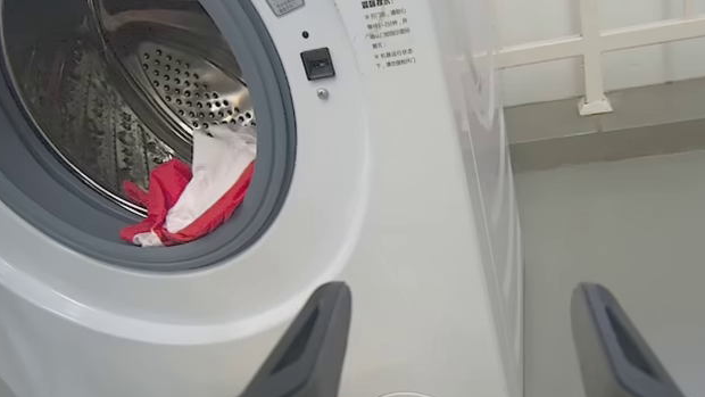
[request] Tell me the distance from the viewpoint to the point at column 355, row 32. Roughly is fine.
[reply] about 38 cm
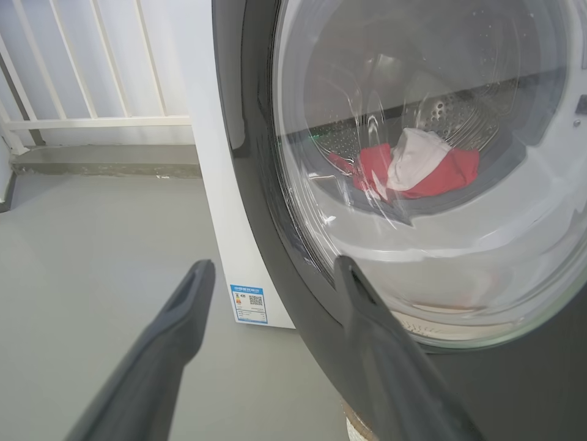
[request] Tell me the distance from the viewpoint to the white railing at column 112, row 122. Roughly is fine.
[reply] about 117 cm
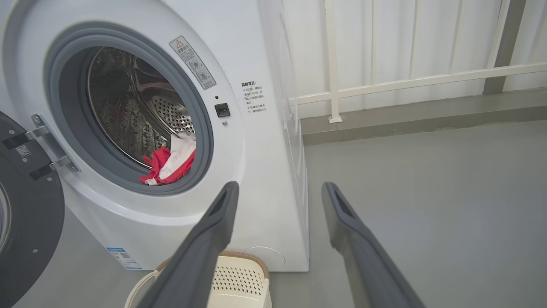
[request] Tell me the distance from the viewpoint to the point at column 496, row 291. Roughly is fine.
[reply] about 40 cm
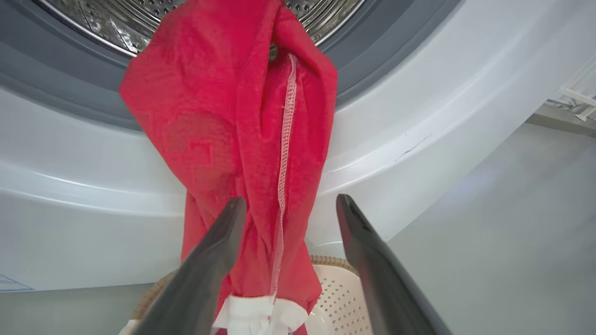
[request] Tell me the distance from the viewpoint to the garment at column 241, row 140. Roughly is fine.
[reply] about 13 cm
